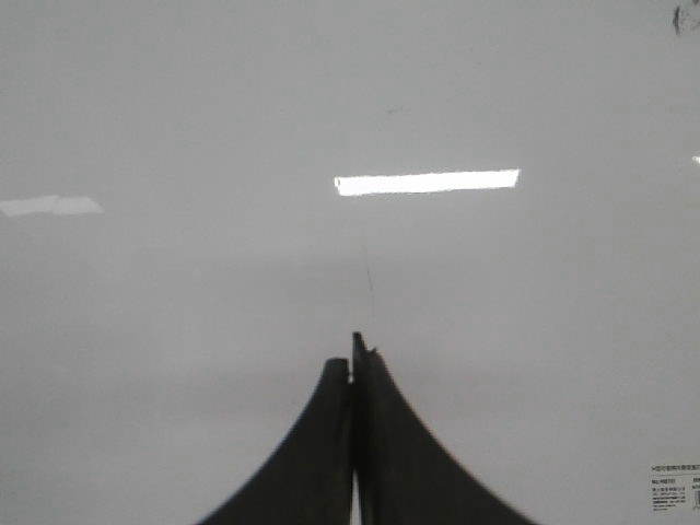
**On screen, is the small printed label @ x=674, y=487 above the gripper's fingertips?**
No.

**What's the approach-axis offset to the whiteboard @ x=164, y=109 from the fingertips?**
The approach-axis offset between the TCP and the whiteboard @ x=164, y=109 is 233 mm.

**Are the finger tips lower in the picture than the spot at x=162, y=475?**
No.

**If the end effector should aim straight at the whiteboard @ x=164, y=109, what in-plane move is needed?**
You point straight at the whiteboard @ x=164, y=109 after moving 113 mm left and 36 mm up.

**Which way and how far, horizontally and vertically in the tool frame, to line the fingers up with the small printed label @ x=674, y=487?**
Aligning the claw with the small printed label @ x=674, y=487 in the gripper frame takes 168 mm right and 146 mm down.

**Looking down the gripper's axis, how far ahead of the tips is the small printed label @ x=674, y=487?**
The small printed label @ x=674, y=487 lies ahead of the gripper tips, along the gripper axis, by 126 mm.

